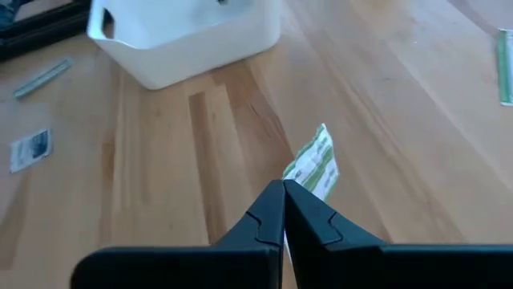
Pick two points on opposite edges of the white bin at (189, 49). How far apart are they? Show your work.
True span ≈ 18.2 cm
Edges: (98, 44), (273, 44)
Apparent span = 273 - 98 = 175 px
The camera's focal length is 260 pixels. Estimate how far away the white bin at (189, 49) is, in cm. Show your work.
Distance from the camera = focal length * true span / apparent span = 260 * 18.2 / 175 = 27.0 cm
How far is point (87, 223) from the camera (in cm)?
23.8
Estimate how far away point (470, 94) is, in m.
0.23
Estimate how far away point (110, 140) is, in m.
0.29
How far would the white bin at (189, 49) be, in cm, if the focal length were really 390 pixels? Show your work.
Distance from the camera = focal length * true span / apparent span = 390 * 18.2 / 175 = 40.6 cm
